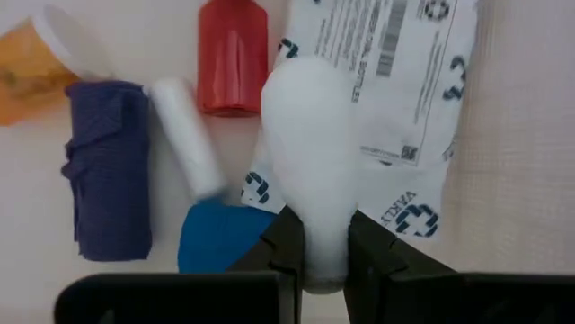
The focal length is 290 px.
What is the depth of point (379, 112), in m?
0.161
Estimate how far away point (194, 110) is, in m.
0.192
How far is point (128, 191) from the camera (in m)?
0.169
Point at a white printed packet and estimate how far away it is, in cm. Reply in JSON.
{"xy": [400, 41], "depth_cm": 16.1}
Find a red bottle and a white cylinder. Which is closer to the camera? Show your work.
Red bottle: at (232, 55), depth ≈ 16.6 cm
White cylinder: at (181, 118), depth ≈ 18.7 cm
Compare the depths: 16.6 < 18.7
Closer: red bottle
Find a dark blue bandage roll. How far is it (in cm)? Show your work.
Position in the image: (104, 171)
Endpoints: (104, 82), (108, 260)
Span in pixels = √((108 - 104)² + (260 - 82)²) = 178 px
Actual span ≈ 10.1 cm
Depth = focal length × actual span / span in pixels = 290 × 10.1 / 178 = 16.5 cm
